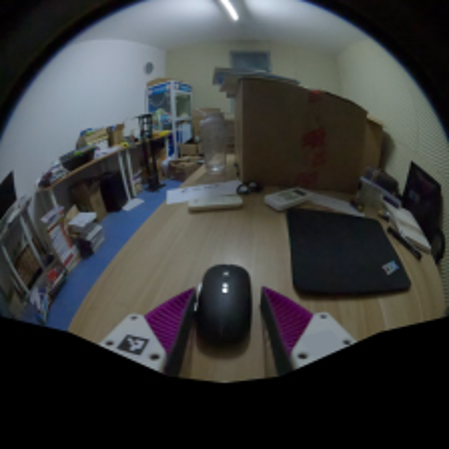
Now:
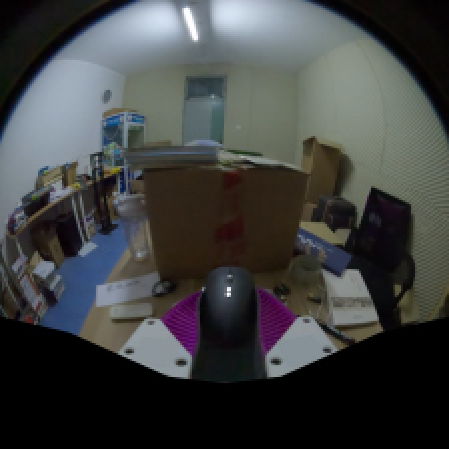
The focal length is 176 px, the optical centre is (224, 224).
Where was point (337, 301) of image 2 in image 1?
[402, 222]
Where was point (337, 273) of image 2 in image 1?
[396, 206]
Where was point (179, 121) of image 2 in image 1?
hidden
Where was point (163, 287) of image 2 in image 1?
[248, 188]
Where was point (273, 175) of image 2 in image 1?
[344, 102]
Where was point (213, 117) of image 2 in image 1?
hidden
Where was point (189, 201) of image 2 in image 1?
[283, 105]
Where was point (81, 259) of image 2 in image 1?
[125, 214]
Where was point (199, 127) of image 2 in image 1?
hidden
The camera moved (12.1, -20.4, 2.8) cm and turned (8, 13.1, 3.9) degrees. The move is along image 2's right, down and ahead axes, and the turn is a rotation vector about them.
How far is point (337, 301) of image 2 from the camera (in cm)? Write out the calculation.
Match in image 1: (402, 222)
Lens distortion: too large to triangulate
Estimated depth: about 37.4 cm
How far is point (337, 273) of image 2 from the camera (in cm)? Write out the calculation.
Match in image 1: (396, 206)
Lens distortion: too large to triangulate
Estimated depth: about 47.4 cm
